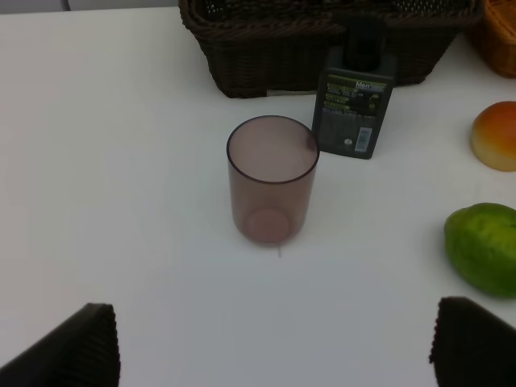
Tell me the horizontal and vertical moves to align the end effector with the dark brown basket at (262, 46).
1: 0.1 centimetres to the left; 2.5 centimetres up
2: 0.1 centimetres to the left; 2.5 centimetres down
1
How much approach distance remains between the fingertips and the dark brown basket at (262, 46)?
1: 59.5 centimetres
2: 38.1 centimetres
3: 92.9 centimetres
2
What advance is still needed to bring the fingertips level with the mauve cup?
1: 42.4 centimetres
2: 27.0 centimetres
2
